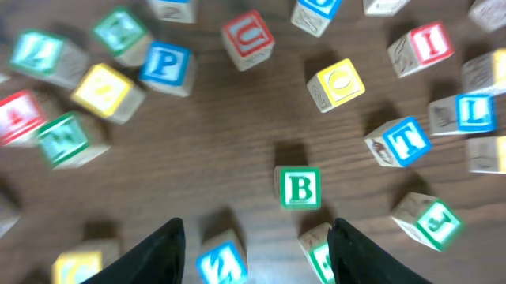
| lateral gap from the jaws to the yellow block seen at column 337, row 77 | Right: 6.4 cm. |
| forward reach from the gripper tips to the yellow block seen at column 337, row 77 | 12.8 cm. |
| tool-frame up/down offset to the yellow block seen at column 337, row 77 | Up: 3.0 cm. |
